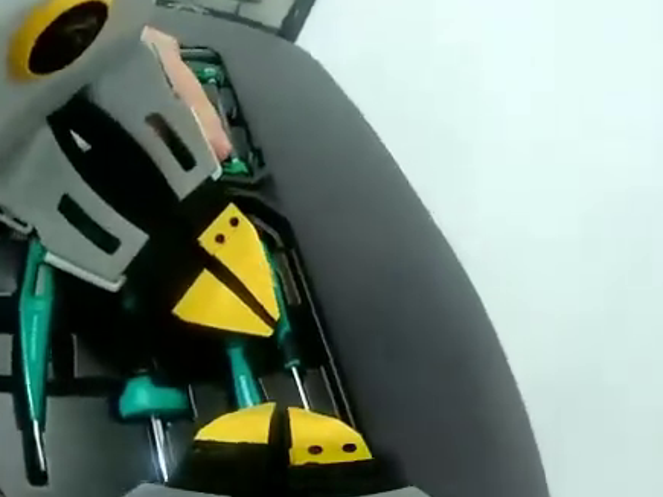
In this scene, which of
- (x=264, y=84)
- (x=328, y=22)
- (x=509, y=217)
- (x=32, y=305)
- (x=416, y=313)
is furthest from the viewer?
(x=328, y=22)

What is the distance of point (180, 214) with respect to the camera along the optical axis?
0.332 ft

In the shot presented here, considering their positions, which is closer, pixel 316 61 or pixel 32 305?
pixel 32 305

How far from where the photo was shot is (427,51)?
1.408ft

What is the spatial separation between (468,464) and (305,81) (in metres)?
0.569

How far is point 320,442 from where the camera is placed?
0.265ft

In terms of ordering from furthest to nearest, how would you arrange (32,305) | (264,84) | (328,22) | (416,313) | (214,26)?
(328,22), (214,26), (264,84), (416,313), (32,305)

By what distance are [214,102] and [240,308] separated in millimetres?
212

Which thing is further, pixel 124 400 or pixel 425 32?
pixel 425 32

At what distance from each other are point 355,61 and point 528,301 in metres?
0.533

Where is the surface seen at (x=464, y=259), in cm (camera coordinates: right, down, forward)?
(16.6, 1.3, 37.9)

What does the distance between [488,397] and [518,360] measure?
9.3 centimetres

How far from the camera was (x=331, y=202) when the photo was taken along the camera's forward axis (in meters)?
0.276

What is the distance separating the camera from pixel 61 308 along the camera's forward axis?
0.311ft

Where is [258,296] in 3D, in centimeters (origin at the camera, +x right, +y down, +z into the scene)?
(-2.9, 1.9, 12.5)

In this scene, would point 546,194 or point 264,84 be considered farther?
point 264,84

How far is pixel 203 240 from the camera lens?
0.350 ft

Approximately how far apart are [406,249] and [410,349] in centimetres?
11.3

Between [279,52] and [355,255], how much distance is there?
0.547m

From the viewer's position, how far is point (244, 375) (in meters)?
0.123

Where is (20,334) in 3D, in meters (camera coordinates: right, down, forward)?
(-0.118, 0.033, 0.077)

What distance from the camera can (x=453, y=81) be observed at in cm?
39.5

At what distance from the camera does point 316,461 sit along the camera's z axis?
0.071 m
